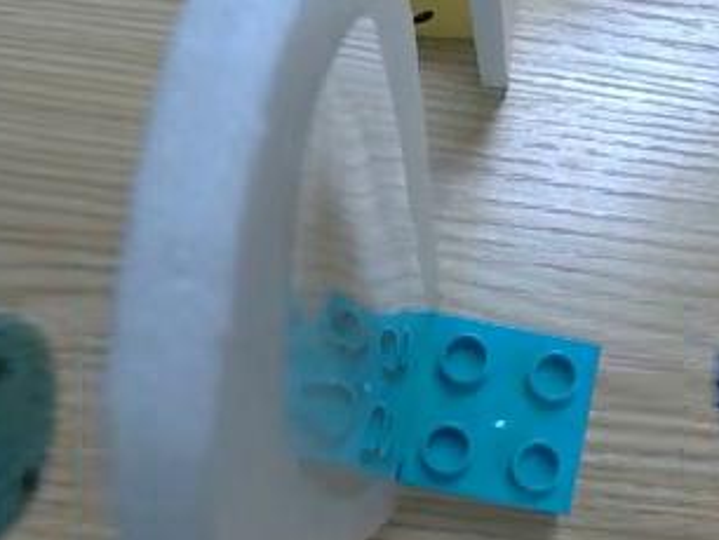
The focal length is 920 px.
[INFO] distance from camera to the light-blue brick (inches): 6
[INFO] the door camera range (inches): can't see any door
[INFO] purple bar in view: N
